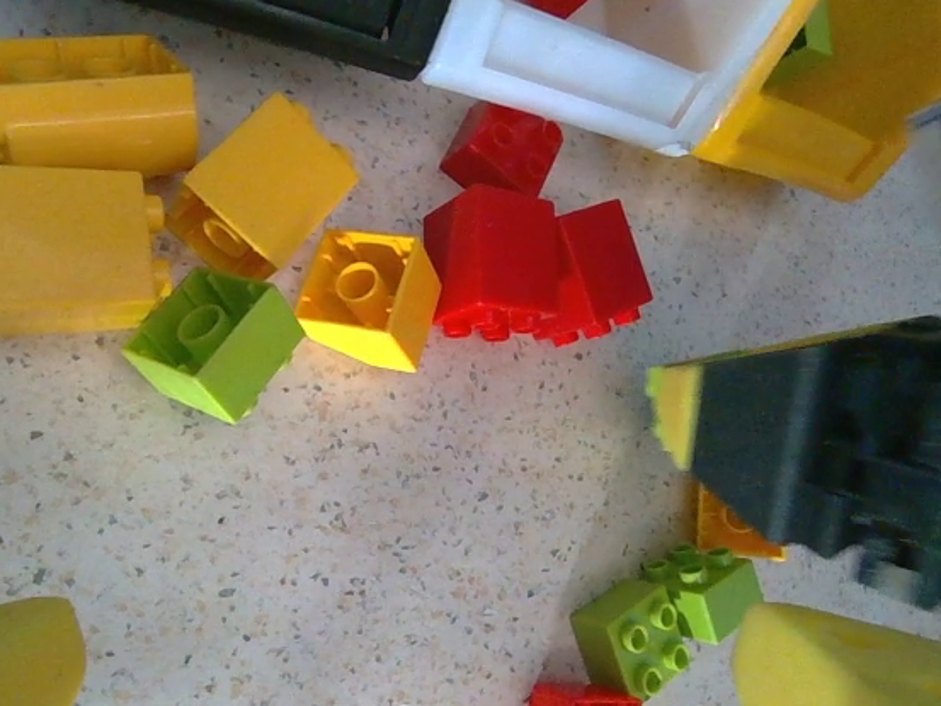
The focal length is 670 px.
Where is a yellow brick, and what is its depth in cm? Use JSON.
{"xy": [254, 198], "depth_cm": 16.7}
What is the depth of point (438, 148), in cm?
23.6
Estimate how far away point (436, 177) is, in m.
0.23
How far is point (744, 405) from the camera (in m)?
0.19
